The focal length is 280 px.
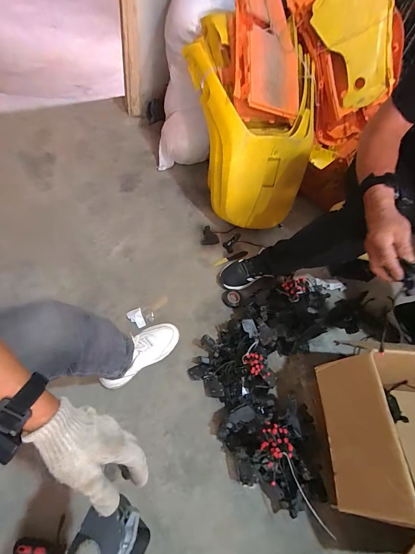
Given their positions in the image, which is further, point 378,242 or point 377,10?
point 377,10

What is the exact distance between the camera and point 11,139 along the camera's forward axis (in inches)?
49.06

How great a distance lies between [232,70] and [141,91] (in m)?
0.73

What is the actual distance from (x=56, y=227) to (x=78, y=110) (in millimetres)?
795

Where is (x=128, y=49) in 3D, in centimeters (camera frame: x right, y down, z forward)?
(-43.5, -121.4, 147.4)

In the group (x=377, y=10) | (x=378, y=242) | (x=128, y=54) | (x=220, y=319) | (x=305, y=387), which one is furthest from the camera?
(x=128, y=54)

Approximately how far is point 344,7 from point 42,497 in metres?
1.87

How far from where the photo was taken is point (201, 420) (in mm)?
797

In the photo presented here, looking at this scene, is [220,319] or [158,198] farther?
[158,198]

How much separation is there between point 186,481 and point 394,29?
5.659 ft

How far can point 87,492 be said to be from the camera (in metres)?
0.31

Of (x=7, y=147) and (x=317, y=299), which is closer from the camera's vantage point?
(x=317, y=299)

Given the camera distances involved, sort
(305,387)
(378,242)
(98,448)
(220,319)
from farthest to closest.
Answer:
(220,319), (305,387), (378,242), (98,448)

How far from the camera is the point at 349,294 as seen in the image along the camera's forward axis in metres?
1.15

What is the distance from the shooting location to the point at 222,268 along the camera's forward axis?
3.513 feet

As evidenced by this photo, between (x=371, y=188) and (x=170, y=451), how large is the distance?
801 mm

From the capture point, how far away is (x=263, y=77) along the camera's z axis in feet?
3.03

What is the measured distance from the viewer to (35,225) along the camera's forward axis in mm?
1023

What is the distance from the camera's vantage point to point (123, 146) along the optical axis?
4.459ft

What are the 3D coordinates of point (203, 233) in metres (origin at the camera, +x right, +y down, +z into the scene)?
(-0.024, -0.172, 1.137)

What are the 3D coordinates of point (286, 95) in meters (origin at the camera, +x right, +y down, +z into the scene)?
(0.307, -0.723, 1.167)

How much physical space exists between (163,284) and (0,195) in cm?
76.8

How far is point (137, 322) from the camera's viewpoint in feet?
2.94
